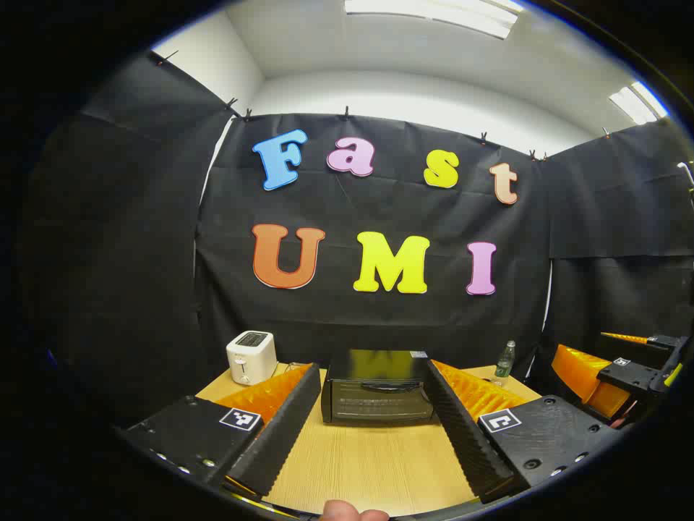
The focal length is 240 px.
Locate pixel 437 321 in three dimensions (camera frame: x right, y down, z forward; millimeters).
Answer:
(379, 298, 900)

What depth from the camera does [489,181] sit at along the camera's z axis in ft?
3.022

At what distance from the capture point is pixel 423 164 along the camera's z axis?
0.959 meters

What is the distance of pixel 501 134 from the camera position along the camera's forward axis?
0.912 meters

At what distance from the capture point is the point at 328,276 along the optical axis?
36.92 inches

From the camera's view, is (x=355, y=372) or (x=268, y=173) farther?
(x=268, y=173)

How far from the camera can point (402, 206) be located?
0.956 metres

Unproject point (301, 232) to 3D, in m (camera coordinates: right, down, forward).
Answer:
(-0.191, -0.132, 0.950)

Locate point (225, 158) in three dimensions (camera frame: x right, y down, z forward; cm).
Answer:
(-59.5, -53.8, 88.5)

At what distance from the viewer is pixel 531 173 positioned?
2.928 ft

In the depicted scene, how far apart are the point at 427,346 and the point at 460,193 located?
31.80 inches

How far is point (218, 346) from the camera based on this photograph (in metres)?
0.824

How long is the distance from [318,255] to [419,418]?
757 millimetres

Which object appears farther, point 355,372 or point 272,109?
point 272,109

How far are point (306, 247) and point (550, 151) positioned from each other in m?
1.599

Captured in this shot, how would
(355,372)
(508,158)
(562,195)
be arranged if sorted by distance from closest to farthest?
1. (355,372)
2. (562,195)
3. (508,158)

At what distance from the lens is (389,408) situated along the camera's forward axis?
0.413 metres

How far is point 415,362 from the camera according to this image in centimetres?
51.4

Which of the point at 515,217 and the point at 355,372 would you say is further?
the point at 515,217

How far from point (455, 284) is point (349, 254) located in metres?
0.482

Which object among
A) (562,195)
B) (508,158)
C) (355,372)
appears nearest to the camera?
(355,372)

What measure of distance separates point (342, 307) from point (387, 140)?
904mm

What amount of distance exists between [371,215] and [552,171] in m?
1.070
